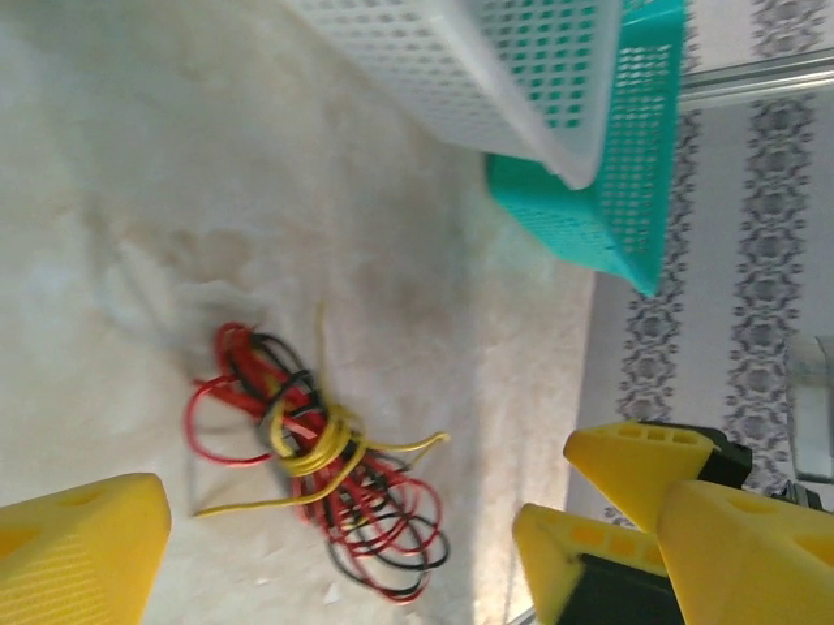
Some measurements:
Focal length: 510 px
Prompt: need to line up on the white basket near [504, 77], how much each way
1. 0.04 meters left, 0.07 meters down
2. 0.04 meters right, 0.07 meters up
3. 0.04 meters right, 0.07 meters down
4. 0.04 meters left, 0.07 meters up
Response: 2

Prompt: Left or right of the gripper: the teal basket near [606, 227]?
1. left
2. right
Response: 2

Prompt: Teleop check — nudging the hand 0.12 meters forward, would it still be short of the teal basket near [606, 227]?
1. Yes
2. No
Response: 1

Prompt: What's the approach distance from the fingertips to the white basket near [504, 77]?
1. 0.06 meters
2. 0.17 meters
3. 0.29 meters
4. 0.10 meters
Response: 2

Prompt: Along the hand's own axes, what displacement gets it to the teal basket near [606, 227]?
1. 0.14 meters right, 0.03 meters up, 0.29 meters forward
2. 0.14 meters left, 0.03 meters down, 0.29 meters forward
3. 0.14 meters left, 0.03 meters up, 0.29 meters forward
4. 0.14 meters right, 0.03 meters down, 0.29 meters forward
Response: 4

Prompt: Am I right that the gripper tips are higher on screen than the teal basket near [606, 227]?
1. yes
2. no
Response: 2

